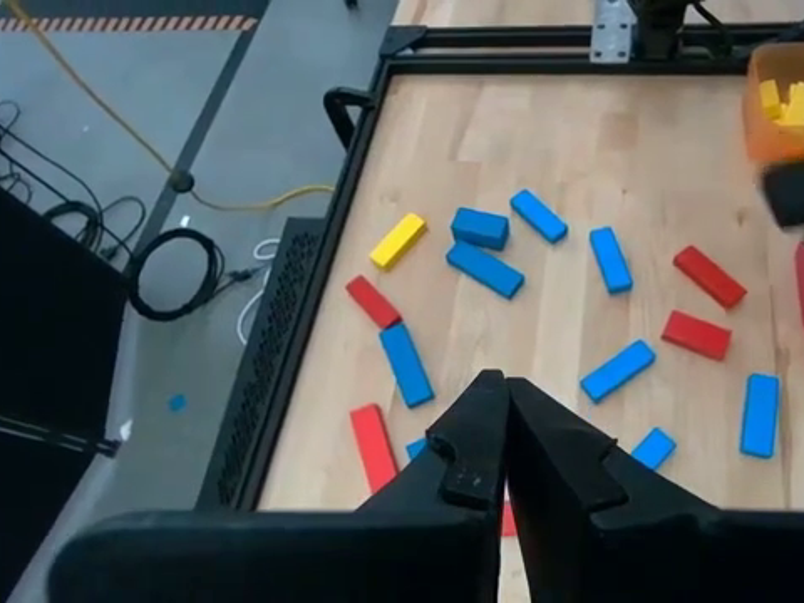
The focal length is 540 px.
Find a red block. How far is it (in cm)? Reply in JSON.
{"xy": [694, 262], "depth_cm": 57.7}
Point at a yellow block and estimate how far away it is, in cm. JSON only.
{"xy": [402, 235], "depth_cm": 64.8}
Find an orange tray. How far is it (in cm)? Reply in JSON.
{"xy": [801, 61], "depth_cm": 62.0}
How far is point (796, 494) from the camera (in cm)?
47.7
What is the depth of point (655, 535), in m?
0.045
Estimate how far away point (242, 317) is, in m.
1.666
